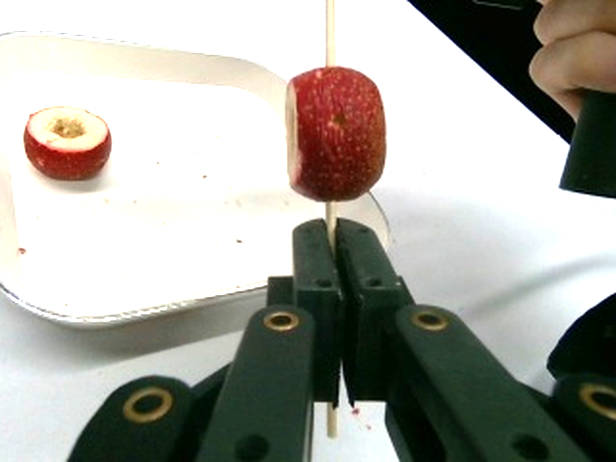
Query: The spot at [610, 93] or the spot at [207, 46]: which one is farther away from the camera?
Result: spot at [207, 46]
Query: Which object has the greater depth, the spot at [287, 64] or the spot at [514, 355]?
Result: spot at [287, 64]
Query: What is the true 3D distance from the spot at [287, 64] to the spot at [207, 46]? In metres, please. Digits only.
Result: 0.060
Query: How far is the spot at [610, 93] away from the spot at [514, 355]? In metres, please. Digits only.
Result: 0.121
